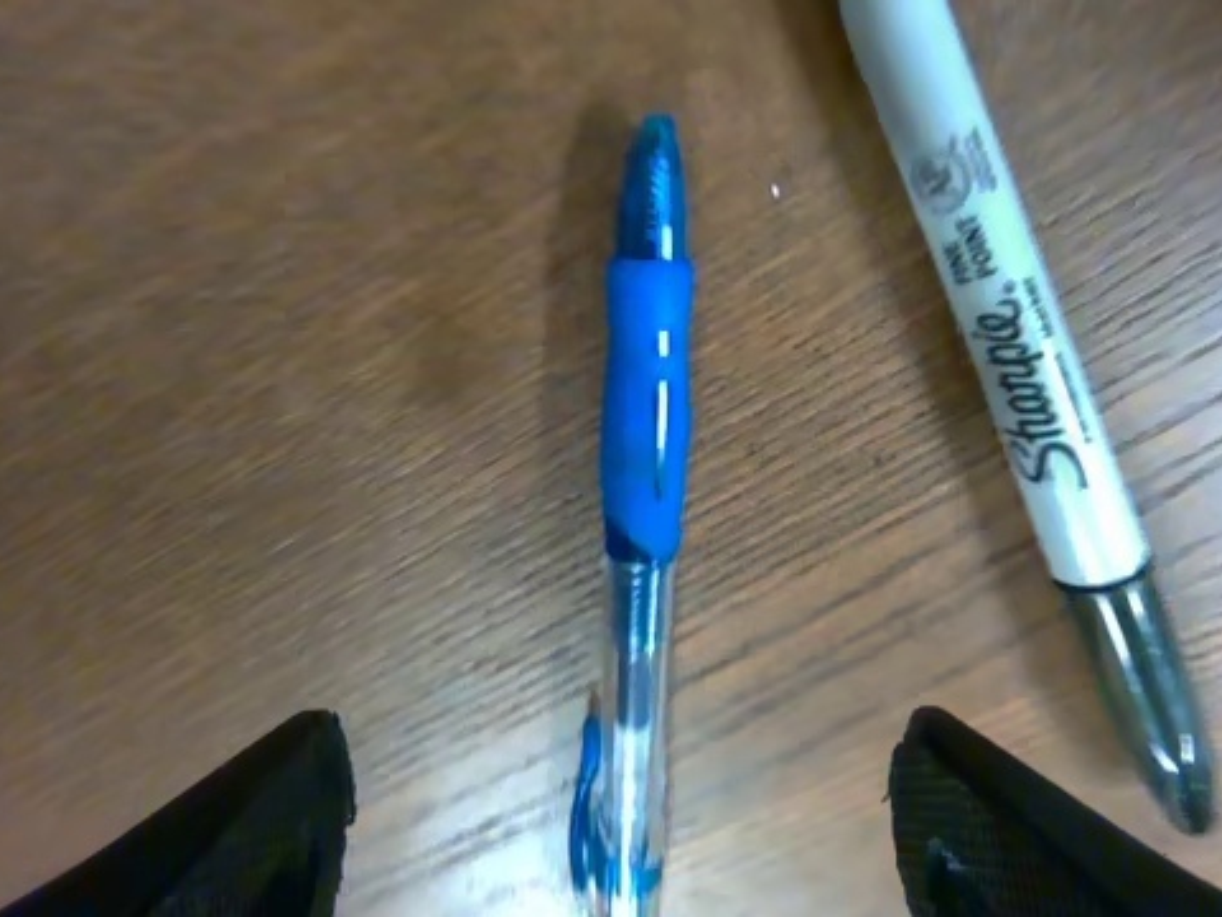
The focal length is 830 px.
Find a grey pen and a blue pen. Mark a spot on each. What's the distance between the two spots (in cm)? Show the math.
Grey pen: at (1111, 576), depth ≈ 10.9 cm
Blue pen: at (619, 803), depth ≈ 13.2 cm
Offset across the image ≈ 7.7 cm
Depth offset = 13.2 − 10.9 = 2.3 cm
Distance = √(offset across the image² + depth offset²) = √(7.7² + 2.3²) = 8.0 cm
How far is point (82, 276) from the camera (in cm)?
11.4
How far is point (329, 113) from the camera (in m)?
0.105
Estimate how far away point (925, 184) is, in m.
0.098
